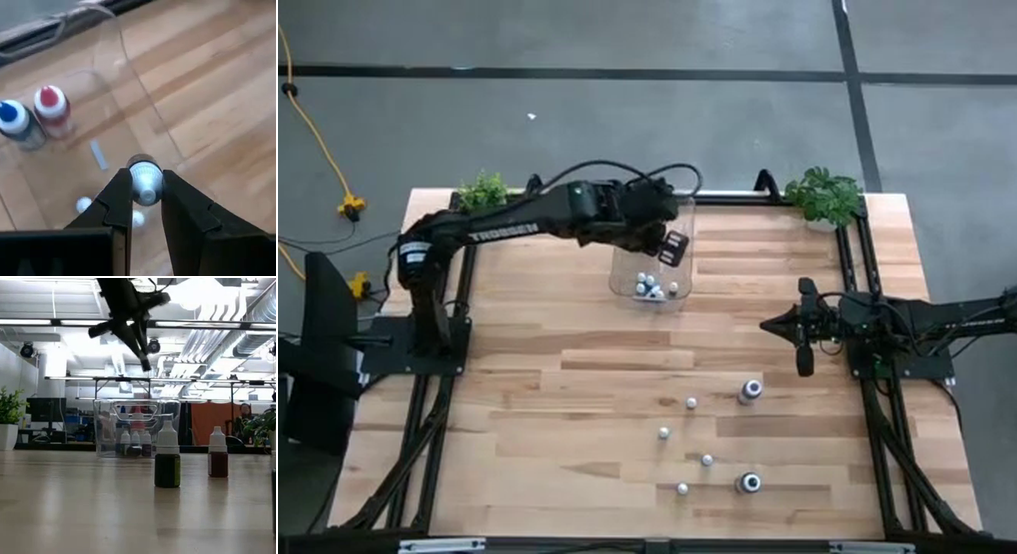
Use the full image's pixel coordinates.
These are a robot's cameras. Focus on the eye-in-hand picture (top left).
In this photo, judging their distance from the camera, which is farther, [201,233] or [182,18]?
[182,18]

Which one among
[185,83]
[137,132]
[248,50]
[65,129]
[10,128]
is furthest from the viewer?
[248,50]

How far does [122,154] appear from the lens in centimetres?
33.1

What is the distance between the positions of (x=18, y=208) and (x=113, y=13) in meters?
0.30

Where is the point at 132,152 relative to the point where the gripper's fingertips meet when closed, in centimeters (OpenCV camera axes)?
(-1.3, -0.1, 22.5)

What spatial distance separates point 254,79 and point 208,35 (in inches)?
4.04

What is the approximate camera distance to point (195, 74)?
1.246 ft

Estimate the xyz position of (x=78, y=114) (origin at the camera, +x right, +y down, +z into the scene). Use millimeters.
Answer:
(-80, -31, 331)

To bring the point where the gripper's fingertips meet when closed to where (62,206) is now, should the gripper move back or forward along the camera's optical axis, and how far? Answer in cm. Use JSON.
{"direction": "forward", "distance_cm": 19.0}

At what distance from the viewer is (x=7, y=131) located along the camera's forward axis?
0.706 ft

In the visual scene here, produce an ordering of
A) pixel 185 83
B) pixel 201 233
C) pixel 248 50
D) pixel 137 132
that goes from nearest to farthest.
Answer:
pixel 201 233 < pixel 137 132 < pixel 185 83 < pixel 248 50

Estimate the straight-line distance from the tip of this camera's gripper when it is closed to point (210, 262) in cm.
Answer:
5.3

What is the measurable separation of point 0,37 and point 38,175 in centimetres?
19.1

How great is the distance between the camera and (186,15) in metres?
0.40

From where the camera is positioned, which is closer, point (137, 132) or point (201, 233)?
point (201, 233)

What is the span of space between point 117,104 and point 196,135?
12.1cm

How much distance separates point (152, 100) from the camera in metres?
0.36

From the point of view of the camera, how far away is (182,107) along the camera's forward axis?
36.6 cm

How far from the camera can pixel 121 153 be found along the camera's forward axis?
33.1 centimetres

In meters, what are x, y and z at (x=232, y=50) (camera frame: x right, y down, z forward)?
(0.150, -0.141, 0.402)

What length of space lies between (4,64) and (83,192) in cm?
20.0

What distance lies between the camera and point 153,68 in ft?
1.21

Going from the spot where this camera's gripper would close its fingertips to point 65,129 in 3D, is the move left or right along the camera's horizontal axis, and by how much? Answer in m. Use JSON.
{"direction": "left", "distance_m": 0.092}

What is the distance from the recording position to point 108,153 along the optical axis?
0.33 m

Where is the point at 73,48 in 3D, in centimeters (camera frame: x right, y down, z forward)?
(-9.2, -12.7, 35.0)

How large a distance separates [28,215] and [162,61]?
278 millimetres

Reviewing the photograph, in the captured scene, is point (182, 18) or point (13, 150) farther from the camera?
point (182, 18)
